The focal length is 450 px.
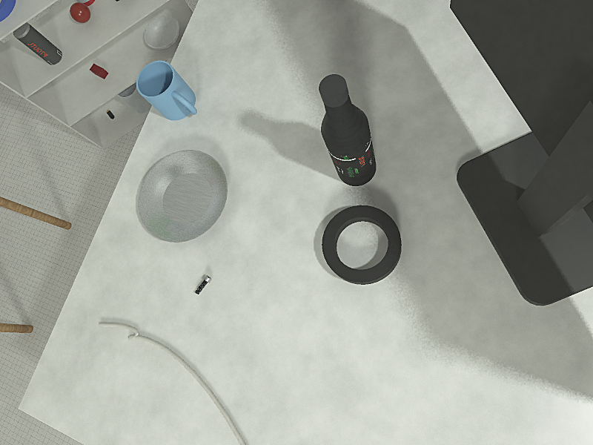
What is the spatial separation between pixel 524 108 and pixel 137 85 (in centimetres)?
57.6

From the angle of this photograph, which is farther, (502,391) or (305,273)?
(305,273)

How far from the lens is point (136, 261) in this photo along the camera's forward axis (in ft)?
2.45

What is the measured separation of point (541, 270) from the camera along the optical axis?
592 mm

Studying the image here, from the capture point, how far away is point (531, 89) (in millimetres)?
504

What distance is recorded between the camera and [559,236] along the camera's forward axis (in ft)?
1.96

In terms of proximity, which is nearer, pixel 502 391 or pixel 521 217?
pixel 502 391

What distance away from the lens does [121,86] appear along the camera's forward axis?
5.024 ft

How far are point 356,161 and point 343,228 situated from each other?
116 mm

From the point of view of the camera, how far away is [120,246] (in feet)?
2.50

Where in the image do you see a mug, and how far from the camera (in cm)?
(172, 97), 74.4 cm

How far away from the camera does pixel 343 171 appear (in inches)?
25.30

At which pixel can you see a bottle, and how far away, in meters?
(346, 133), 0.541 meters

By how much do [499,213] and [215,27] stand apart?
58.9 centimetres

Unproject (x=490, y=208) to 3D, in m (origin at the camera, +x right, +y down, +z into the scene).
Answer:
(0.267, -0.019, 0.627)

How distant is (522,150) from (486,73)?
0.458 ft

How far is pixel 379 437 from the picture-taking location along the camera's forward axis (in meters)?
0.59

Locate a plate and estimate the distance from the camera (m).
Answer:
[182, 196], 0.754 m

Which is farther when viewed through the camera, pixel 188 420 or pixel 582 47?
pixel 188 420

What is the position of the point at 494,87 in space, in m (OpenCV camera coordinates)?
(0.296, -0.201, 0.681)
